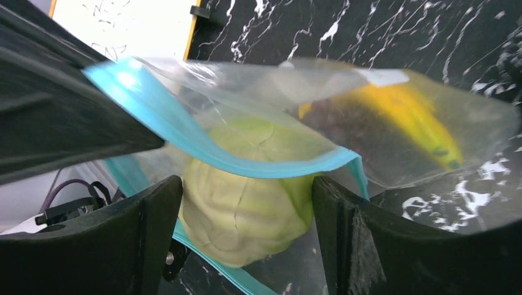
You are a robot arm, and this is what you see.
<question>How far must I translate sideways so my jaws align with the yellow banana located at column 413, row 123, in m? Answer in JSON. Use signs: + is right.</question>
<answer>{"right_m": 0.172}</answer>
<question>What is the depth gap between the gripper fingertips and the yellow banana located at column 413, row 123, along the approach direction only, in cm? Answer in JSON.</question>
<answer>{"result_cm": 11.7}</answer>
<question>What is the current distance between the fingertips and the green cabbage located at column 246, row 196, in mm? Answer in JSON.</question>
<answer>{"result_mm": 21}</answer>
